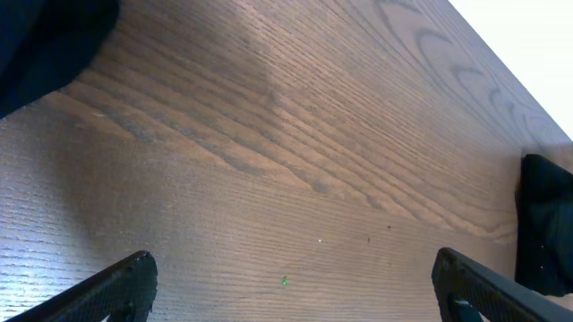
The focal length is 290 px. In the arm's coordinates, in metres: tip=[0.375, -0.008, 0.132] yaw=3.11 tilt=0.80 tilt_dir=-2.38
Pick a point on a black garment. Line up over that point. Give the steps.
Black garment: at (55, 30)
Going straight down, the gripper lands at: (172, 218)
Error right in the image ≈ -0.072 m
Error up in the image ≈ 0.108 m
Image right, in the arm's axes = (cos(yaw), sin(yaw)) = (cos(3.11), sin(3.11)) = (-1.000, 0.032)
Image up, in the arm's axes = (-sin(yaw), cos(yaw)) = (-0.032, -1.000)
Move = error right · image right + error up · image up = -0.072 · (-1.000, 0.032) + 0.108 · (-0.032, -1.000) = (0.069, -0.110) m
Target = tip + move = (0.375, -0.008) + (0.069, -0.110) = (0.444, -0.118) m
Distance to move = √(0.069² + (-0.110)²) = 0.130 m
Already lined up (within 0.02 m)? 0.130 ≥ 0.02, so no
